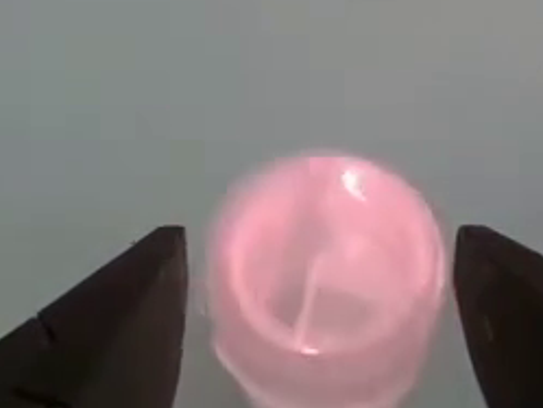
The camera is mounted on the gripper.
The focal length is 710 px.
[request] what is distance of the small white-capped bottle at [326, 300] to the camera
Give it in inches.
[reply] 3.6 in, roughly.
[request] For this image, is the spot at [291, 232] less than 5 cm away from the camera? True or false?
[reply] False.
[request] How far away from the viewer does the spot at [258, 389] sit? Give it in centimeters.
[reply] The spot at [258, 389] sits about 9.9 cm away.
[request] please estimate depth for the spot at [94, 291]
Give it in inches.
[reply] About 3.2 in from the camera.
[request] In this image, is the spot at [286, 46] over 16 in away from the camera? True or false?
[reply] False.
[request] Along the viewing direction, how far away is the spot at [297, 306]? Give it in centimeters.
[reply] 9.1 cm.
